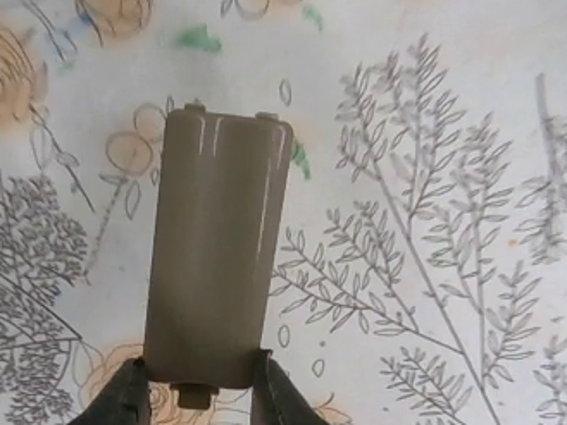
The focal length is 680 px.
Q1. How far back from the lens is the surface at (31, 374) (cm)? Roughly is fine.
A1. 20 cm from the camera.

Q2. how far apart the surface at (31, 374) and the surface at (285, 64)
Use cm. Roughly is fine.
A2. That's roughly 12 cm.

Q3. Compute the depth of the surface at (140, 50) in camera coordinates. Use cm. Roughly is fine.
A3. 18 cm or so.

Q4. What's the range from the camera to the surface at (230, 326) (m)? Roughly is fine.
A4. 0.14 m.

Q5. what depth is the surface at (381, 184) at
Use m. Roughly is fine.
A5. I'd say 0.19 m.

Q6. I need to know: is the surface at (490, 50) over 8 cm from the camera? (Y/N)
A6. Y

